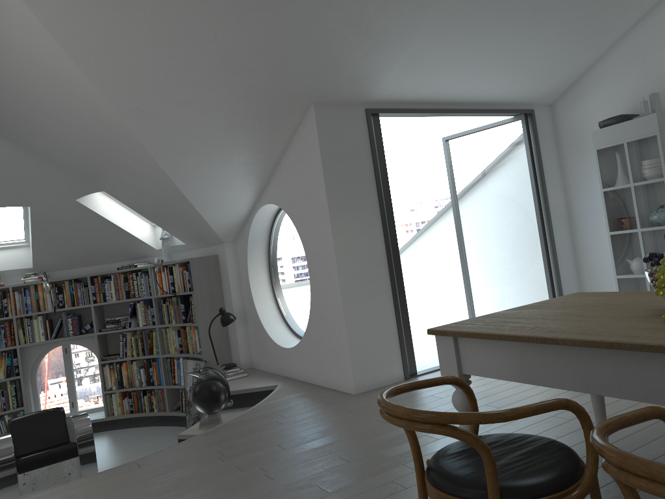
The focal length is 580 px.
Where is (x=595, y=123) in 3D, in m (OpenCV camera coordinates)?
(2.71, -1.12, 5.93)

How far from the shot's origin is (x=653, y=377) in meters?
1.67

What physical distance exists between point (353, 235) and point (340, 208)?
259 mm

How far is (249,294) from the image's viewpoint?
6.51 metres

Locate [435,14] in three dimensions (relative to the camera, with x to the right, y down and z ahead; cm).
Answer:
(78, -165, 437)

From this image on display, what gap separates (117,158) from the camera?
5144 millimetres

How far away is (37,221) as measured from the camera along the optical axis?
6986mm

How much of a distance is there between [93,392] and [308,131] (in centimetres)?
2904

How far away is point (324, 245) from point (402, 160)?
16343 millimetres

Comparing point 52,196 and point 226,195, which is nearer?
point 226,195

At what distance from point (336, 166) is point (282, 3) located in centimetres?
151

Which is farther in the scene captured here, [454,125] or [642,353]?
[454,125]

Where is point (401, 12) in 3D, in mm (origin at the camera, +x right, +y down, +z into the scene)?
(507, -1610, 4222)

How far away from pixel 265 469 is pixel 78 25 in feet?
9.23

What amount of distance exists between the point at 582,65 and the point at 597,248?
74.2 inches

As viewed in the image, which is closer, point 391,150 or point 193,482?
point 193,482

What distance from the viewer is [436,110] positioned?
5496 mm

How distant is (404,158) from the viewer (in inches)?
819

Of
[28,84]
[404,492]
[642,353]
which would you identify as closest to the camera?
[642,353]

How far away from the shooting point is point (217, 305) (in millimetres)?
6834

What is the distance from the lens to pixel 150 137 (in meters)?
4.52

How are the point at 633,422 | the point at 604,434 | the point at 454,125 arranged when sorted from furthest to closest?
the point at 454,125, the point at 633,422, the point at 604,434

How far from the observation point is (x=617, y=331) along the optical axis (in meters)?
1.86
